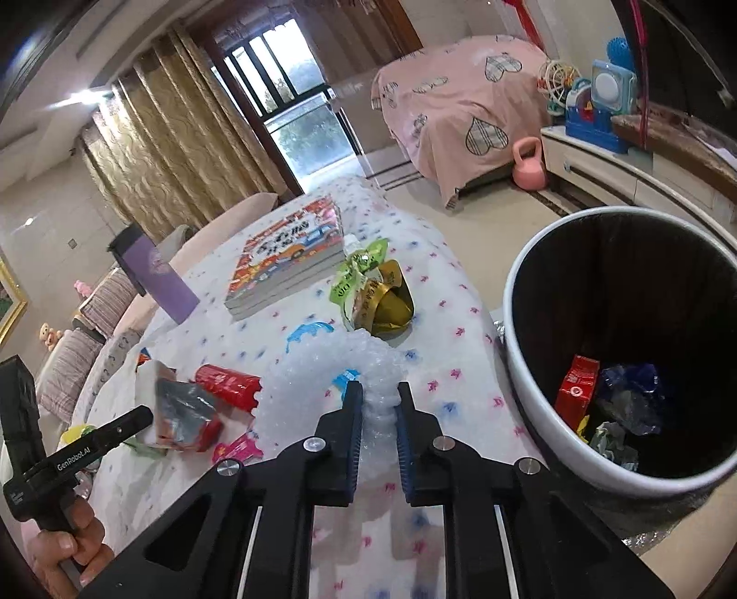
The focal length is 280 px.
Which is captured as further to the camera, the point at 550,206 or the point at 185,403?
the point at 550,206

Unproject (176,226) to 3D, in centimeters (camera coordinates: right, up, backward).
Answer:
(-176.2, 79.8, -198.4)

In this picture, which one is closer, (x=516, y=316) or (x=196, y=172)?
(x=516, y=316)

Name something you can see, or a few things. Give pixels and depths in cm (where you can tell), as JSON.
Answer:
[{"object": "red carton", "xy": [577, 387], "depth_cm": 19.9}, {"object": "white foam net", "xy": [332, 382]}, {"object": "trash bin", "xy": [529, 392], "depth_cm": 10.7}, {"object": "low cabinet", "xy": [621, 170]}, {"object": "pink covered sofa", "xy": [460, 106], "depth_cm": 98.9}]

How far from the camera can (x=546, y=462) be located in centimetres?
10.1

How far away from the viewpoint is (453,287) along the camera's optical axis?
0.687 feet

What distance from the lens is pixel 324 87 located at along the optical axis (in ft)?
8.33

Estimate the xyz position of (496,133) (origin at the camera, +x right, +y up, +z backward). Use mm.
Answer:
(547, 819, -992)

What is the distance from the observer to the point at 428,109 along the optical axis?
1109 millimetres

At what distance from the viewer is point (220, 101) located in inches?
54.26

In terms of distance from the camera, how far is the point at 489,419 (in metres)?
0.13

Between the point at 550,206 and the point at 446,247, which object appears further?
the point at 550,206

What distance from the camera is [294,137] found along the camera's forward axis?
9.658ft

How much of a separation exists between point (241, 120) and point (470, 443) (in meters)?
2.32

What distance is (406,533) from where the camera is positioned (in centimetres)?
10.8

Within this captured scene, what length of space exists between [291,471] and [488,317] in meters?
0.16

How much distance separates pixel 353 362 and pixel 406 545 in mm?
96

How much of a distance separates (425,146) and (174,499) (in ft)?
4.64
